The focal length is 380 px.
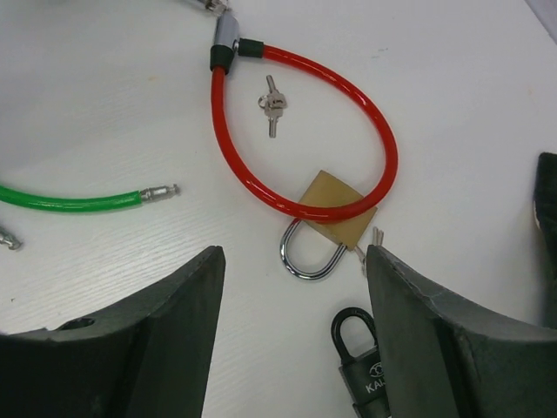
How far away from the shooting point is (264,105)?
1.273 feet

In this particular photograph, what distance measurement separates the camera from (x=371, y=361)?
0.993 feet

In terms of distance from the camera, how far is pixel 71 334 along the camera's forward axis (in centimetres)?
6.4

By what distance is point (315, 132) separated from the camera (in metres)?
0.389

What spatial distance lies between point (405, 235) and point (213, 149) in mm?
206

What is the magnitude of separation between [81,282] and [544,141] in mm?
508

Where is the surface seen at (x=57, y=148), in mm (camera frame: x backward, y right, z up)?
(-352, -200, 55)

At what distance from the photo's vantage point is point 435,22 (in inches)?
18.04

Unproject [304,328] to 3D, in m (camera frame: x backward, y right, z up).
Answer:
(-0.329, 0.023, -0.105)

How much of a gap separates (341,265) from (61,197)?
257 millimetres

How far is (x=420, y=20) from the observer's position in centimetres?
45.6

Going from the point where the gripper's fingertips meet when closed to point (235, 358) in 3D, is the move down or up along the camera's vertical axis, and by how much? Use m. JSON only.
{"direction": "down", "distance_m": 0.107}

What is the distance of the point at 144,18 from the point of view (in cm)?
40.5

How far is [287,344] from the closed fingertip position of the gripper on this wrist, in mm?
201

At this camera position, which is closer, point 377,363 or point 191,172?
point 377,363

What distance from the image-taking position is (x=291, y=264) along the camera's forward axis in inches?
13.40

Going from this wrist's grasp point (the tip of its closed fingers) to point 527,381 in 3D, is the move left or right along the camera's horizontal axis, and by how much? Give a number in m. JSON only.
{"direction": "right", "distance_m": 0.027}

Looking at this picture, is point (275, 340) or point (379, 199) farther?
point (379, 199)

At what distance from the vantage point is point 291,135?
1.263ft

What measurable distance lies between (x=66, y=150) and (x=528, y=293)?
46.6cm

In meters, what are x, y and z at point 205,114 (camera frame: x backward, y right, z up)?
(-0.380, -0.072, 0.094)

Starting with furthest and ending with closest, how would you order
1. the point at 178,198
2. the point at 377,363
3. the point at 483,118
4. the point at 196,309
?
1. the point at 483,118
2. the point at 178,198
3. the point at 377,363
4. the point at 196,309

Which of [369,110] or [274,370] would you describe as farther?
[369,110]

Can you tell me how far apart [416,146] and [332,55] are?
0.460 feet

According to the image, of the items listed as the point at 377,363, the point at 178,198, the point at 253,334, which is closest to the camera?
the point at 377,363

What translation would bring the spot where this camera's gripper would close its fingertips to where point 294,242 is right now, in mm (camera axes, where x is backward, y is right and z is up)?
(-202, 9, -14)
